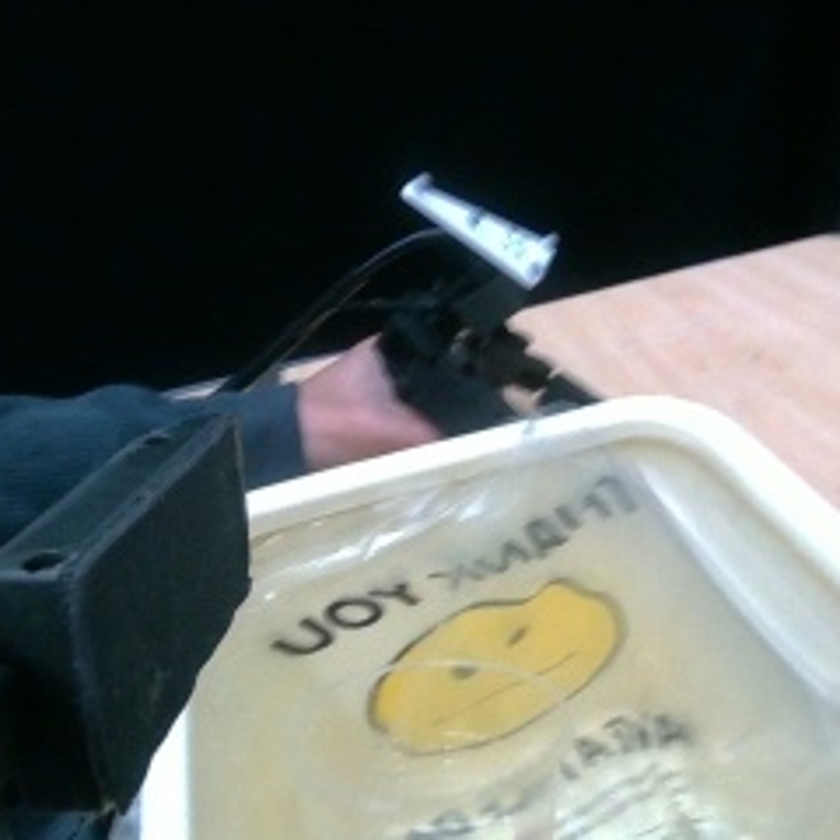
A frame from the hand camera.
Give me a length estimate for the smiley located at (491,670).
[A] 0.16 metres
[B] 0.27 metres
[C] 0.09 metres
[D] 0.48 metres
C
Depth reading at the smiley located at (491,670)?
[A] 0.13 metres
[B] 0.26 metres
B
